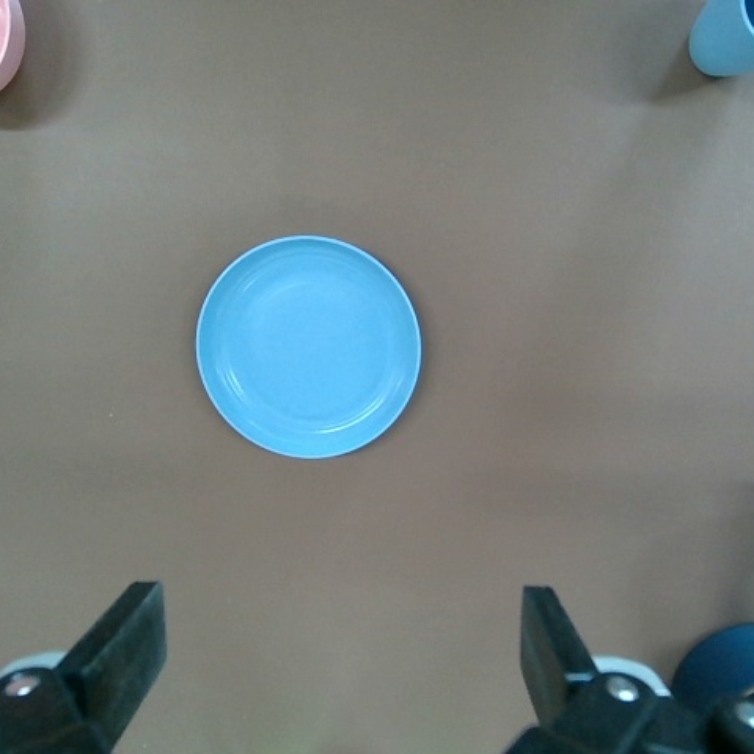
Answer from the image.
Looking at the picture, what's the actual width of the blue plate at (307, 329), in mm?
201 mm
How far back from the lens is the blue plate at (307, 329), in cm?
55.4 cm
